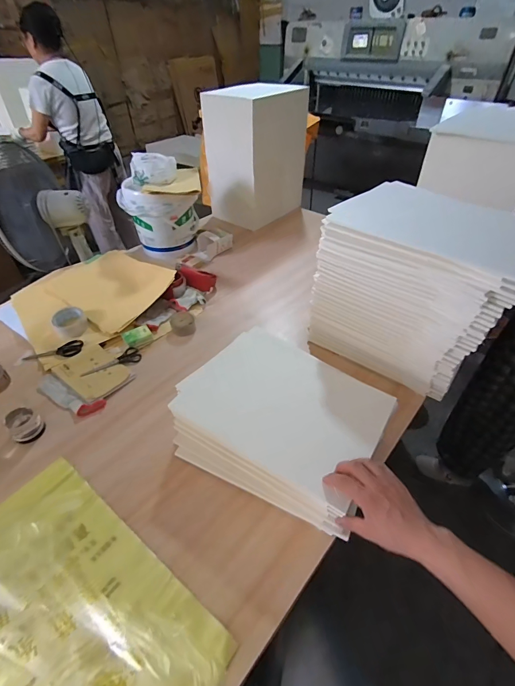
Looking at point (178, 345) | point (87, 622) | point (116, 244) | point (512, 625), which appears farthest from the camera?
point (116, 244)

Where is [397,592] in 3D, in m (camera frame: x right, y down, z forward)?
(0.497, 0.891, 1.204)

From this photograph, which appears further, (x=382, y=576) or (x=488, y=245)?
(x=382, y=576)

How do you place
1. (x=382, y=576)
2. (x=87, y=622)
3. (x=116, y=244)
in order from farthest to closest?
(x=116, y=244), (x=382, y=576), (x=87, y=622)

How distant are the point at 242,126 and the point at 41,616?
139.4 centimetres

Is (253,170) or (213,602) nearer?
(213,602)

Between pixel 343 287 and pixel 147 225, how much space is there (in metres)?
0.779

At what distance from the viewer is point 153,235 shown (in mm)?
1219

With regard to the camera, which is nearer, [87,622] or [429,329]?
[87,622]

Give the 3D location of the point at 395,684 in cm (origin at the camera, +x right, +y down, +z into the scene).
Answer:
(42.9, 106.4, 105.3)

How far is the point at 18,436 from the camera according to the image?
74.2 centimetres

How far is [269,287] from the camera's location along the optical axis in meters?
1.135

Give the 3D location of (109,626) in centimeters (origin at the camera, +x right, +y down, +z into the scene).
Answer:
(-19.9, 38.2, 45.6)

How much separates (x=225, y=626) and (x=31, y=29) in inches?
93.25

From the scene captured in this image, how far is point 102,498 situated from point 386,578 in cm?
110.4

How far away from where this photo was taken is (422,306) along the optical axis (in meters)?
0.680

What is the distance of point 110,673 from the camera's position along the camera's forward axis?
1.344ft

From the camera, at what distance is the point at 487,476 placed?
1504 mm

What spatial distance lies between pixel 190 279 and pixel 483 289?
81.9cm

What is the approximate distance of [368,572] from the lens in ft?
4.061

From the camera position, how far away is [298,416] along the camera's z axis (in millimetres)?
715

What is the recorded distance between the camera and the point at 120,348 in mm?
943

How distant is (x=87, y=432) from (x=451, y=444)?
128.4 centimetres
